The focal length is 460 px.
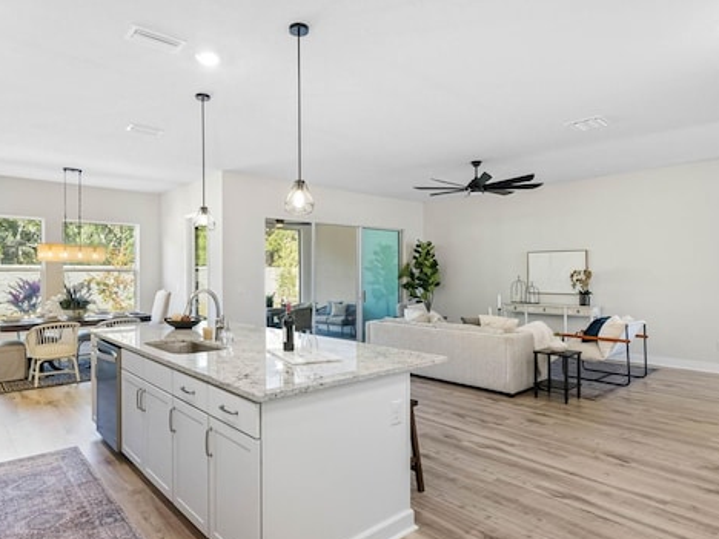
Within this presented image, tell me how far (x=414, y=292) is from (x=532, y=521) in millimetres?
6642

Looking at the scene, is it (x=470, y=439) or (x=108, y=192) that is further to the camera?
(x=108, y=192)

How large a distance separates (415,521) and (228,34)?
9.88 ft

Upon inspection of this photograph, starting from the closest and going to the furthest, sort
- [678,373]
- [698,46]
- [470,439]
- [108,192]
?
[698,46] < [470,439] < [678,373] < [108,192]

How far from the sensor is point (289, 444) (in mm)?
1969

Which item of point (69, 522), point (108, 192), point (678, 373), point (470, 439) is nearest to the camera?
point (69, 522)

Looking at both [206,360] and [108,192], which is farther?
[108,192]

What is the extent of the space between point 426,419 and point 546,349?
1.89m

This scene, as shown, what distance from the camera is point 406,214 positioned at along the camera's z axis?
9.35 metres

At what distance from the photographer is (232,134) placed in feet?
15.5

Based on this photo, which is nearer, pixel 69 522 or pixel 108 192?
pixel 69 522

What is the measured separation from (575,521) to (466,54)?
2.89 m

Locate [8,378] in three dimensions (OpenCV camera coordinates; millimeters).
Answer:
(-4312, 1342, 5359)

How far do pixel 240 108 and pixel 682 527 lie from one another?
4.16 metres

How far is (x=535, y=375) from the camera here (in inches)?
208

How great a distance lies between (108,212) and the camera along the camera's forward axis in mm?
7554

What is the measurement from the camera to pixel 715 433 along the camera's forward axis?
410cm

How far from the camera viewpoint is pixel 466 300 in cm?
900

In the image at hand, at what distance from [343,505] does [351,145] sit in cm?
395

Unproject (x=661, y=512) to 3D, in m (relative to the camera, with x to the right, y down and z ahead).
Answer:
(1.70, 1.38, 2.76)

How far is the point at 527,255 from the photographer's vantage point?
8214 millimetres

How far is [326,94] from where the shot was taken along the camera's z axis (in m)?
3.72

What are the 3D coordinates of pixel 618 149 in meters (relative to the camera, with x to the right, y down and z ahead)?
(3.07, -1.43, 5.83)
